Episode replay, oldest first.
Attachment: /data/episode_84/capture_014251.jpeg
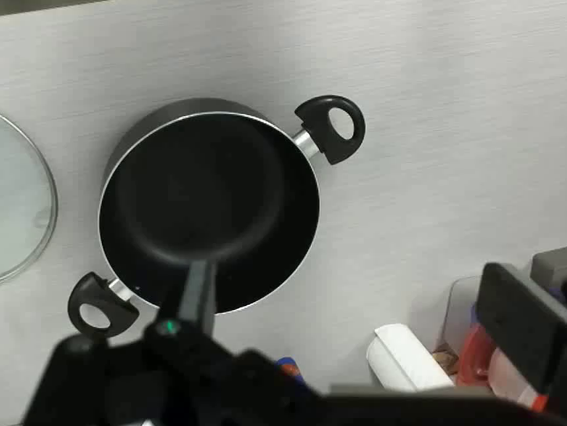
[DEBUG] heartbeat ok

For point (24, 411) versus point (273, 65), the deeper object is point (24, 411).
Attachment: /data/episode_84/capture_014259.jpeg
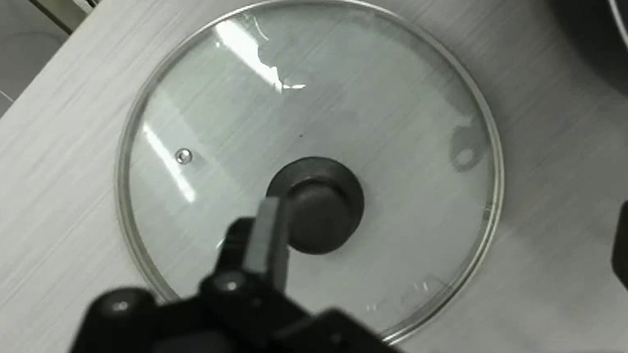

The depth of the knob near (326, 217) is 13.3 inches.
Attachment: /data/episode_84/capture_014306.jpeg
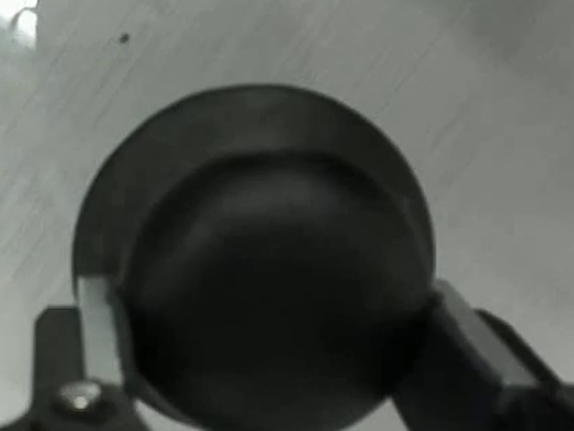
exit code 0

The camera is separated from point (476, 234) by 15.9 inches.
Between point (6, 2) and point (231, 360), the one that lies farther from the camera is point (6, 2).
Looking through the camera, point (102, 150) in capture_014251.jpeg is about 22.0 inches away.
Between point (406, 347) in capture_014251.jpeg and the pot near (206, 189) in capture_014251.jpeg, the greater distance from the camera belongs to point (406, 347) in capture_014251.jpeg.
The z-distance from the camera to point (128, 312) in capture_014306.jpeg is 6.0 inches.
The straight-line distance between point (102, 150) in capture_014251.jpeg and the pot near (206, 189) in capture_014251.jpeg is 5.2 inches.
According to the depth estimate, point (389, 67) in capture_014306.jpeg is 14.8 inches from the camera.
